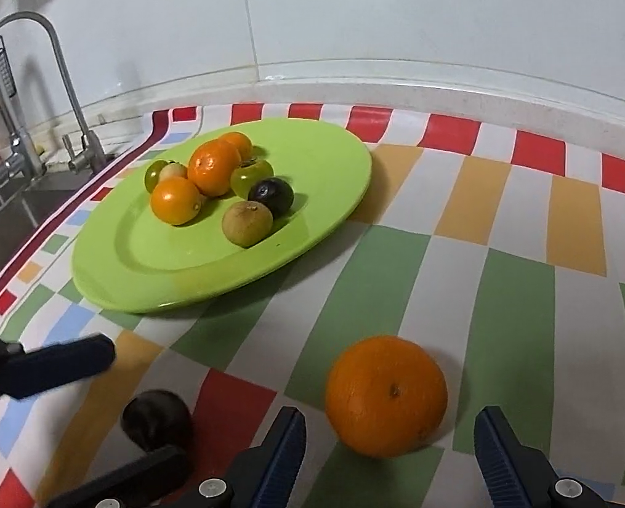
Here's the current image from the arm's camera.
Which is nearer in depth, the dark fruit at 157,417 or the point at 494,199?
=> The dark fruit at 157,417
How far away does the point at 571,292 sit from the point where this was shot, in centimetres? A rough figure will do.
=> About 16 cm
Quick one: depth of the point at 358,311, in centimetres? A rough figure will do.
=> About 17 cm
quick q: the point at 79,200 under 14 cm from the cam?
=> No
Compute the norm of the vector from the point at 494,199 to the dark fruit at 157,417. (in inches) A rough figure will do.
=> About 9 in
